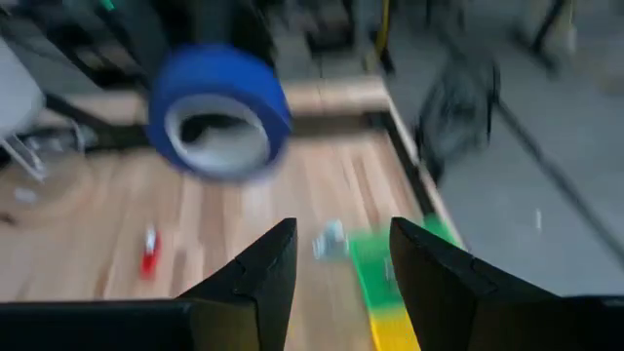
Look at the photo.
Q1. Of pixel (289, 334) and the held roll at pixel (218, 110), which sits deeper in the scene?
A1. pixel (289, 334)

Q2. How far apart, point to point, are pixel (267, 87) and the held roll at pixel (218, 110)?
A2. 2.4 centimetres

Q3. quick q: pixel (567, 152) farther from cam than pixel (160, 116)?
A3. yep

Q4. which of pixel (519, 59) and pixel (153, 105) does the camera see from farther away
A4. pixel (519, 59)

Q5. Estimate how far from the lens pixel (267, 87) is.
A5. 14.2 centimetres

